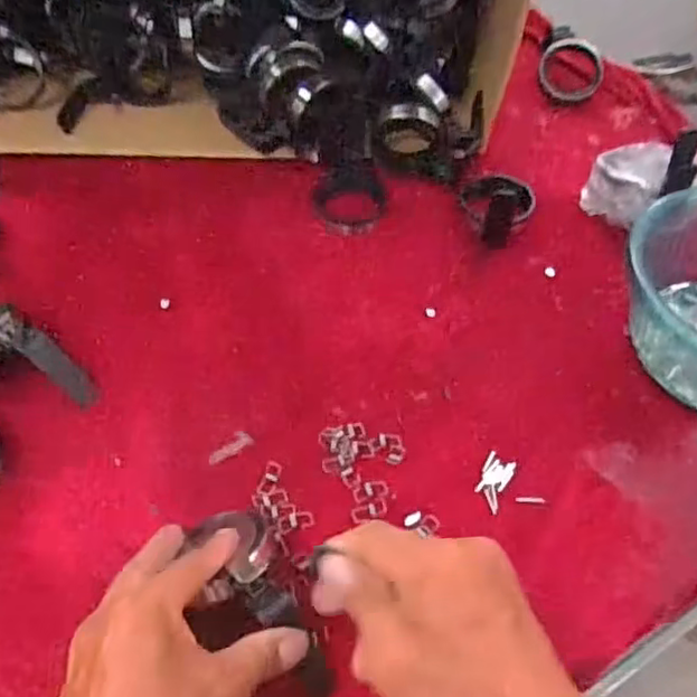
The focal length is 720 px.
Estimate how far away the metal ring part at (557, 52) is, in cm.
78.2
